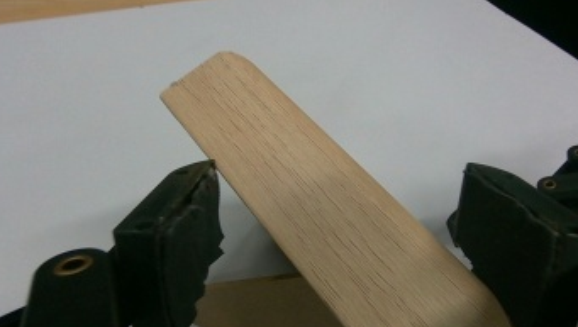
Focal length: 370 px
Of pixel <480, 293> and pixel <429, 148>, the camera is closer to pixel <480, 293>.
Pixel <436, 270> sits eight centimetres from the camera.
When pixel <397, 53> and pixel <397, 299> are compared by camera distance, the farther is pixel <397, 53>.
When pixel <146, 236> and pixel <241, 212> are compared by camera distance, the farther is pixel <241, 212>.
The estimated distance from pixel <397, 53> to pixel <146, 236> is thirty-four centimetres.
